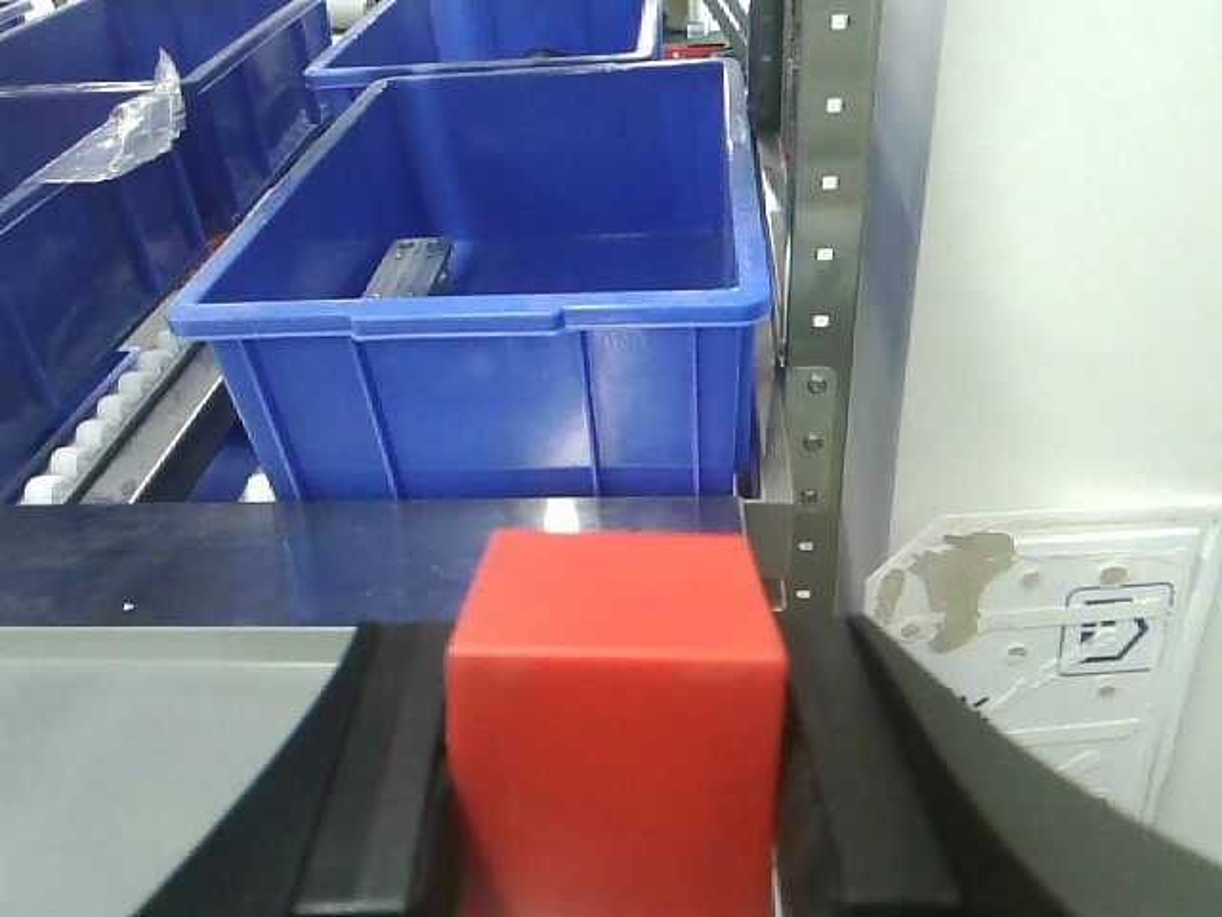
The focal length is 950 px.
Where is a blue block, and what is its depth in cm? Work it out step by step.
Position in the image: (579, 358)
Edge pixels: (189, 284), (769, 277)
Size in the image = sqrt((769 - 189)^2 + (284 - 277)^2) = 580 px
Physical size ≈ 34.4 cm
Distance = focal length * physical size / size in the image = 950 * 34.4 / 580 = 56.3 cm
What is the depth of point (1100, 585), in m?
0.824
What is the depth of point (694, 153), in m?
0.904
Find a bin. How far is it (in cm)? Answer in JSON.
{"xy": [409, 37], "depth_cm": 116.3}
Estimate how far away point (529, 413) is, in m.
0.575
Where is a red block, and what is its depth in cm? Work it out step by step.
Position in the image: (617, 663)
Edge pixels: (447, 724), (781, 724)
Size in the image = 781 - 447 = 334 px
Physical size ≈ 3.1 cm
Distance = focal length * physical size / size in the image = 950 * 3.1 / 334 = 8.8 cm
